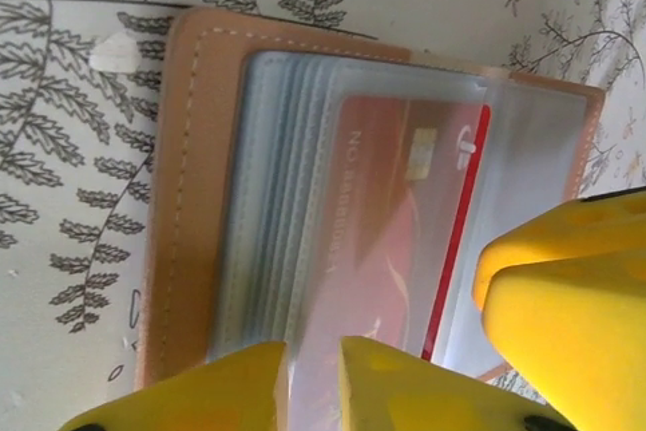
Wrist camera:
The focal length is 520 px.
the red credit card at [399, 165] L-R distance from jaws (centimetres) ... right 1.7
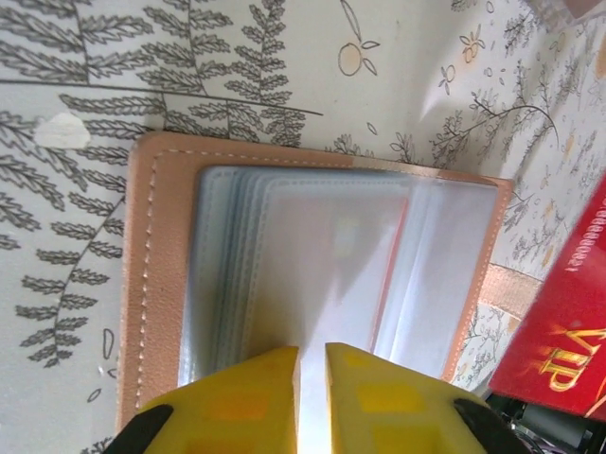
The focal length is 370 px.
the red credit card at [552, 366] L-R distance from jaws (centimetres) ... right 8.0
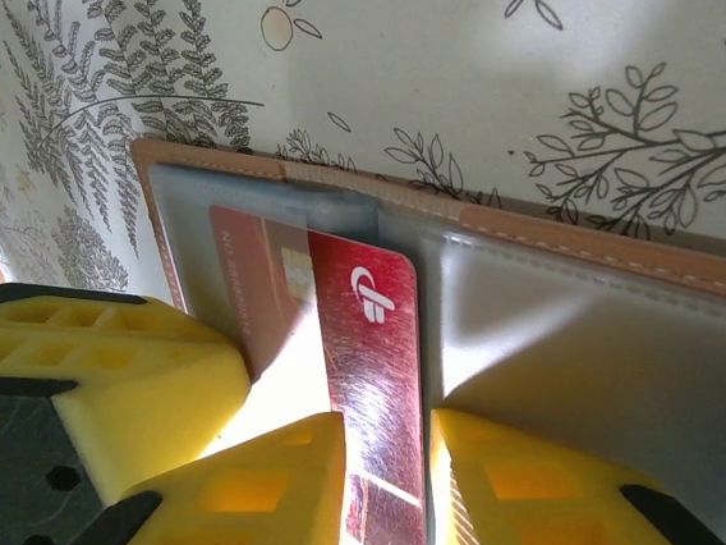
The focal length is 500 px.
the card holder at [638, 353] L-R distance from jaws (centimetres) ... right 3.4
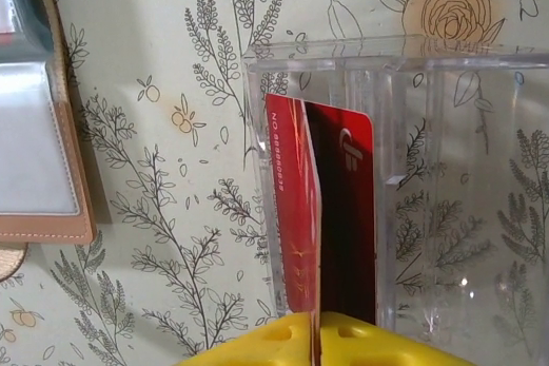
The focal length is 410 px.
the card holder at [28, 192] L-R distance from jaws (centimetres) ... left 11.4
